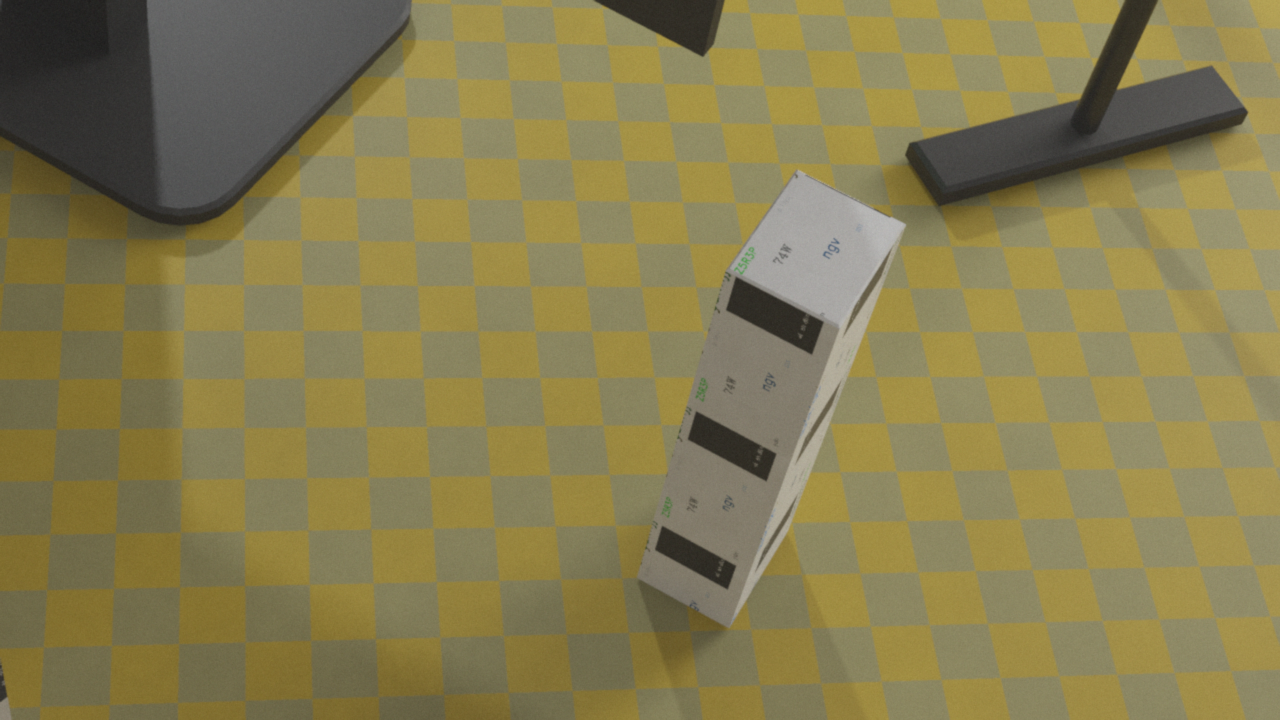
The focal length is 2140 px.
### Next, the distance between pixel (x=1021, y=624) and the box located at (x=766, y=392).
18.2cm

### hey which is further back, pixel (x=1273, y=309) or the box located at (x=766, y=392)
pixel (x=1273, y=309)

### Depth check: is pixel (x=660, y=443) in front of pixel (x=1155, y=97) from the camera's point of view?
yes

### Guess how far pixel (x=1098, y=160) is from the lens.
92.8cm

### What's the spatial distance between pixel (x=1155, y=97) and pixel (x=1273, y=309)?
11.3cm

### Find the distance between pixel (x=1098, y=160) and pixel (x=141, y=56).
40.7cm

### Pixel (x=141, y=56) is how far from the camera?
87.3cm

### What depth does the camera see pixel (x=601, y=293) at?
84.8cm

